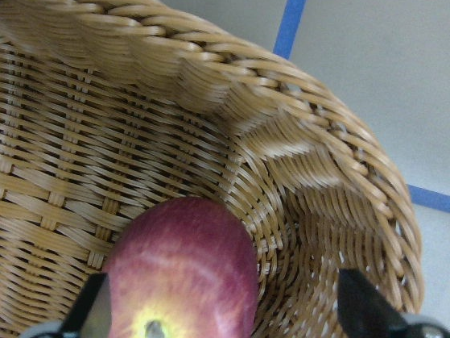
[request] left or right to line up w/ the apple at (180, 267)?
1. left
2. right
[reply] 1.
